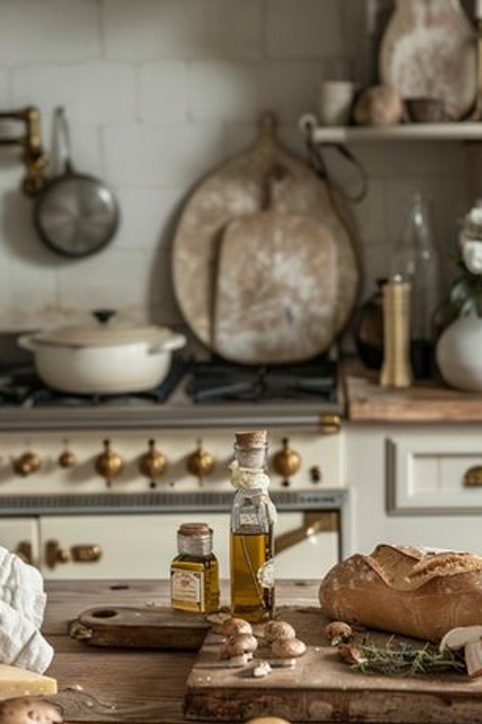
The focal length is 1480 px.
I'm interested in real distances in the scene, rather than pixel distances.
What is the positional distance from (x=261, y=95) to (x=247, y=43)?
14cm

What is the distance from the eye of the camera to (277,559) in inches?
126

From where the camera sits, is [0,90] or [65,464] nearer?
[65,464]

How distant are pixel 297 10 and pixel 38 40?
678 millimetres

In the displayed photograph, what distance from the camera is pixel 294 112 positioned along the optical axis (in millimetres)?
3890

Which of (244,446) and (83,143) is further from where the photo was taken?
(83,143)

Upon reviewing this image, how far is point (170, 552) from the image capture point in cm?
325

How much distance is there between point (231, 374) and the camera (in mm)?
3628

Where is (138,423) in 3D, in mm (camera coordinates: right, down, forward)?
(-224, 135, 3252)

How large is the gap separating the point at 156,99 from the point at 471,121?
0.87 metres

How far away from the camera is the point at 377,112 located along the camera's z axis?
11.5ft

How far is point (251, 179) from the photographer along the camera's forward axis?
12.7 feet

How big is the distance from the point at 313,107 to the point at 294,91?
0.06 metres

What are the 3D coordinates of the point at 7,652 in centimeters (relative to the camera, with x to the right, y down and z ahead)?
(-28, 35, 177)

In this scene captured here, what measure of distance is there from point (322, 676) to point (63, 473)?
172 centimetres

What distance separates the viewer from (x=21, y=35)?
153 inches

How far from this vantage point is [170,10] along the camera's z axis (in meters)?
3.86

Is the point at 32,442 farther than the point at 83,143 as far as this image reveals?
No

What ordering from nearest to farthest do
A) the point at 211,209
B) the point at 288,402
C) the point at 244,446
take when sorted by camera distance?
the point at 244,446, the point at 288,402, the point at 211,209

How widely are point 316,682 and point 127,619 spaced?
35 cm

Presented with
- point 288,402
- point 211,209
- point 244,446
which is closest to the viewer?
point 244,446

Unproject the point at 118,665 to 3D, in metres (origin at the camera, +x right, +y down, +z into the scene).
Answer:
(-0.15, 0.37, 1.80)

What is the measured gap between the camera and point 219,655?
66.8 inches
